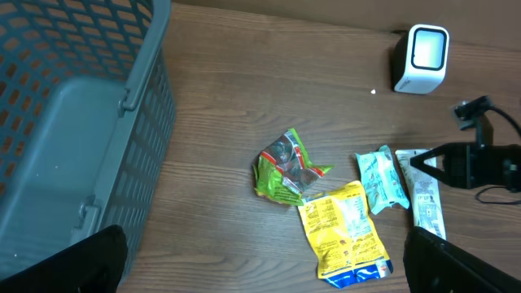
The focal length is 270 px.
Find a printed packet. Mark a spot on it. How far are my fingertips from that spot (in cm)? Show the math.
Where the fingertips would meet: at (259, 240), depth ≈ 9.5 cm
Printed packet: at (422, 184), depth ≈ 50.5 cm
Ahead = object depth − fingertip depth = 50.5 − 9.5 = 41.0 cm
Right of the fingertips ≈ 30.9 cm
Down from the fingertips ≈ 3.8 cm
Distance = √(ahead² + right² + down²) = √(41.0² + 30.9² + 3.8²) = 51.5 cm
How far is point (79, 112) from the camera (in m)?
0.496
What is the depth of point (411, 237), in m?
0.086
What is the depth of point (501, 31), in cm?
61.4
